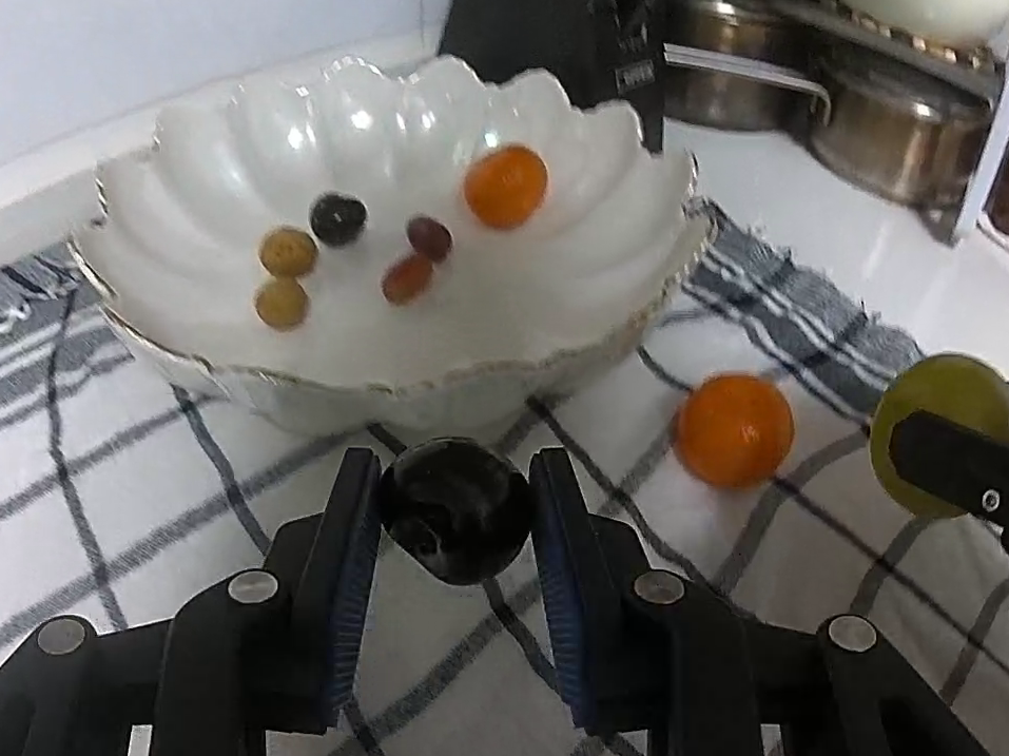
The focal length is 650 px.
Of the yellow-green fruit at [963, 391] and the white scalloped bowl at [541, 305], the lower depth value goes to the yellow-green fruit.
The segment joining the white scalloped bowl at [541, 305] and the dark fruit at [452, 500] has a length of 0.196 meters.
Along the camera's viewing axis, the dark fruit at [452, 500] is 0.111 meters out.
